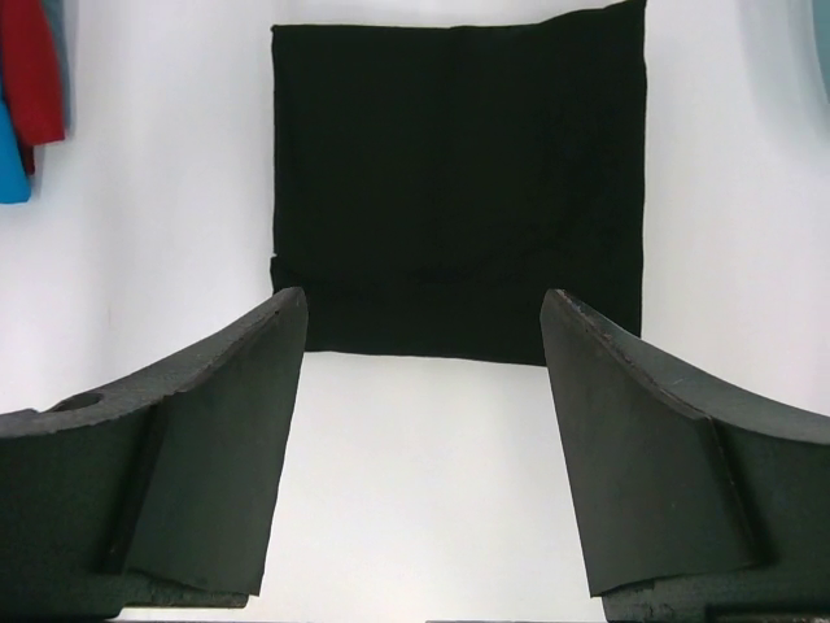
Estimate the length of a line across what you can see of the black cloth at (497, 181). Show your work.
True size: about 30.8 cm
Edges: (276, 180), (644, 182)
Size in the image = sqrt((644 - 276)^2 + (182 - 180)^2) = 368 px
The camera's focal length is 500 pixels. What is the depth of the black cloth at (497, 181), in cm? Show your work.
Depth = focal length * true size / size in the image = 500 * 30.8 / 368 = 41.8 cm
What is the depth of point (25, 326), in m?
0.48
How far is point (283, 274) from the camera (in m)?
0.43
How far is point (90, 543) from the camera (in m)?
0.06
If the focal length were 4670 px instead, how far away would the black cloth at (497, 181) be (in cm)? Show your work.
Depth = focal length * true size / size in the image = 4670 * 30.8 / 368 = 390.9 cm
